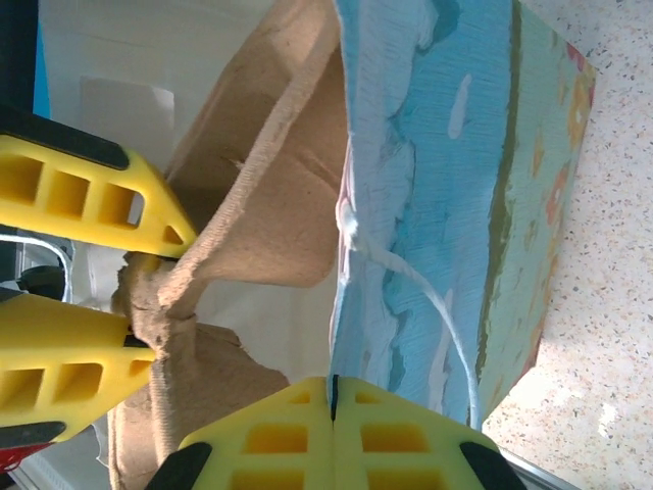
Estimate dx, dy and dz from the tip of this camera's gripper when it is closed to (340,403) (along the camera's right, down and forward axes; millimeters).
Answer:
(1, -5, -17)

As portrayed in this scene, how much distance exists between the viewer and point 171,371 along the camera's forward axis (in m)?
0.094

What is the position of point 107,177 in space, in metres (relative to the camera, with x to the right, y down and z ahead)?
(-0.055, -0.018, 0.099)

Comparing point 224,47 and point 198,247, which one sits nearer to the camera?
point 198,247

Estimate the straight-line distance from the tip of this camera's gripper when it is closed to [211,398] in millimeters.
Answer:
34

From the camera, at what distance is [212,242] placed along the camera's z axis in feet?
0.269

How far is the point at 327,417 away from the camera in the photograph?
0.232 ft

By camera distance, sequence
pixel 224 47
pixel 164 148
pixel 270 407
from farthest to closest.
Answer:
pixel 164 148 > pixel 224 47 > pixel 270 407

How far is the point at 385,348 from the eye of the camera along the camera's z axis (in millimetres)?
117

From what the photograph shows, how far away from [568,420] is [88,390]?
35.0cm

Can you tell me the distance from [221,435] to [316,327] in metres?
0.372

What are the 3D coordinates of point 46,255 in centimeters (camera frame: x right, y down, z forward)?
(-48.6, 1.1, 68.3)

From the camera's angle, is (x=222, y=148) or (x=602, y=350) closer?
(x=222, y=148)

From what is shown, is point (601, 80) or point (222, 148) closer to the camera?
point (222, 148)

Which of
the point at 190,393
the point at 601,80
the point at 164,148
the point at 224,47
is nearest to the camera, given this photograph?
the point at 190,393

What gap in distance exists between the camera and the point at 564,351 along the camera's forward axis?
1.036 ft

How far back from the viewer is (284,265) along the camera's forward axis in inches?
4.24

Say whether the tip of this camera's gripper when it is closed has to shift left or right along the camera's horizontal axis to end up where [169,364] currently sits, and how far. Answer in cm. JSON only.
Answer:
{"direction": "left", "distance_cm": 3.9}

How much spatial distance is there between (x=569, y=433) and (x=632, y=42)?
0.975 feet

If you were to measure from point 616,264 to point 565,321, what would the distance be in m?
0.056

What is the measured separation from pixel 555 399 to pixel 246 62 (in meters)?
0.339

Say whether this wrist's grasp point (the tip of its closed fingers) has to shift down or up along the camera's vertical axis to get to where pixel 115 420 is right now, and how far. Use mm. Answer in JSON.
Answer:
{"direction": "down", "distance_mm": 21}

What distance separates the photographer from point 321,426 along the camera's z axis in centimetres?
6.8

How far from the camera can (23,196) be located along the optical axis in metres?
0.095

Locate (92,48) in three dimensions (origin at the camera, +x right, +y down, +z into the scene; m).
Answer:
(-0.341, -0.290, 0.571)

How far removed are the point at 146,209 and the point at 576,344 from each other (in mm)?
330

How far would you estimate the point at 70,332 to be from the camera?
0.109m
